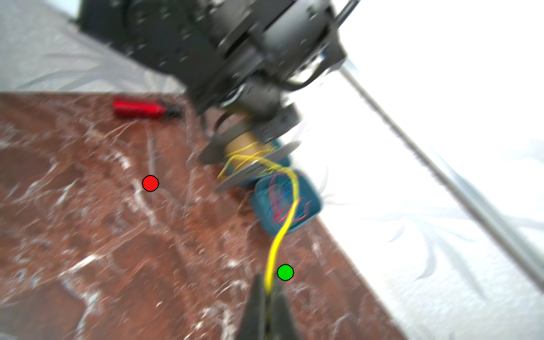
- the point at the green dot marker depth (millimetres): 516
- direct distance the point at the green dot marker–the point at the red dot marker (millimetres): 404
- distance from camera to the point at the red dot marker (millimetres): 445
